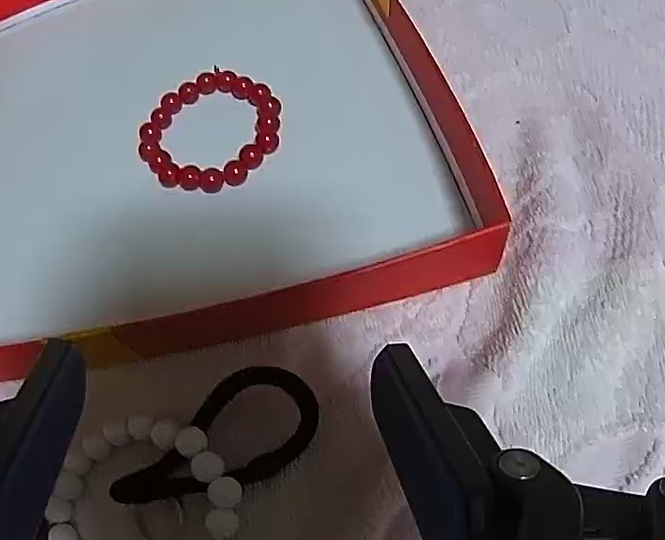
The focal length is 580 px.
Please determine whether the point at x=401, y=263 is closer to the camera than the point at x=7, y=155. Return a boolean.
true

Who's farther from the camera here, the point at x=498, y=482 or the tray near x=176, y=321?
The tray near x=176, y=321 is further.

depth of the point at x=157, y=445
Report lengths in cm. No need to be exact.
17 centimeters, roughly.

